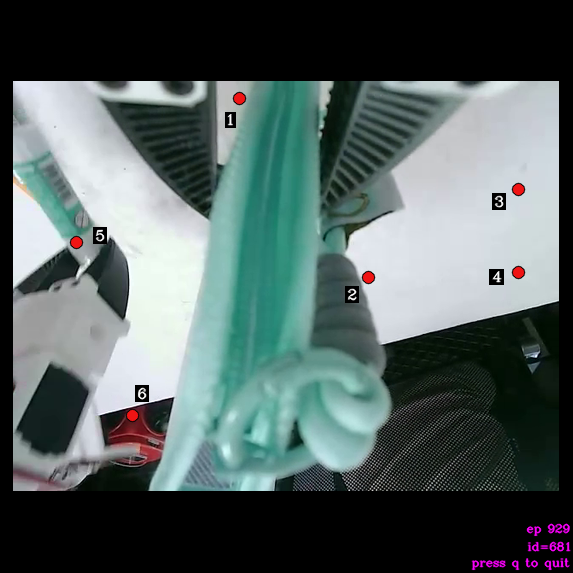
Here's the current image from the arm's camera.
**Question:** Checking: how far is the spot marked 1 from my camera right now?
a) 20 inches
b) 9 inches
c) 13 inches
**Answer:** b

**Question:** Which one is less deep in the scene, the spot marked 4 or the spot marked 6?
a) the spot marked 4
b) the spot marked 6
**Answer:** a

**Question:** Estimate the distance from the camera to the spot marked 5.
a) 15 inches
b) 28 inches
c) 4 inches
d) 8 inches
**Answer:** d

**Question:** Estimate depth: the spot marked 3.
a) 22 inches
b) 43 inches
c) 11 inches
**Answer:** c

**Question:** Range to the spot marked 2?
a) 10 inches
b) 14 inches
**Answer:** b

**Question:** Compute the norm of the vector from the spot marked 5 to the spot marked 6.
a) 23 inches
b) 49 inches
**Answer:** b

